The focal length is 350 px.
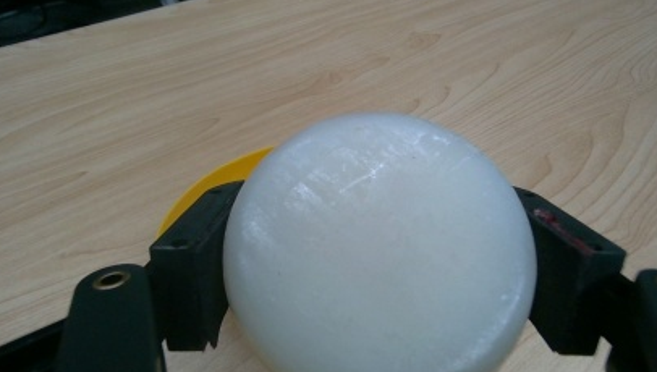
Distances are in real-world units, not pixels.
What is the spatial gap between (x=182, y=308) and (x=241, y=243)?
0.02 metres

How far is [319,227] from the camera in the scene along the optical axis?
7.0cm

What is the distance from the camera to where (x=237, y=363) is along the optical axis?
0.18 meters

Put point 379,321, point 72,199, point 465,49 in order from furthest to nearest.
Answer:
1. point 465,49
2. point 72,199
3. point 379,321

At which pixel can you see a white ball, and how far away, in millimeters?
(377, 249), 68 millimeters

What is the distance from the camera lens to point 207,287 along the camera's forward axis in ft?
0.23

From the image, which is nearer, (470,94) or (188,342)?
(188,342)

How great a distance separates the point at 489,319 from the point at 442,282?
0.01 m

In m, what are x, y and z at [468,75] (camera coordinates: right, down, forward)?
(0.126, -0.100, 0.314)

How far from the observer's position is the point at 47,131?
0.859ft

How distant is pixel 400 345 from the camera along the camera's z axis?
0.06 m

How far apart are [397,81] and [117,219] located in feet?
0.78

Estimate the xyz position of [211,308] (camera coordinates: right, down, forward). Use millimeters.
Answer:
(-24, 25, 73)

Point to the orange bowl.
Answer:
(211, 183)

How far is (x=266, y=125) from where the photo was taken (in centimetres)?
27.3

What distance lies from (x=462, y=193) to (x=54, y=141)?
29.6cm

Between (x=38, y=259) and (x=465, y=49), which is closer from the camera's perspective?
(x=38, y=259)

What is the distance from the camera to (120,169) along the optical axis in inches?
9.68

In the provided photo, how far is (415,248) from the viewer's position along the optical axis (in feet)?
0.22
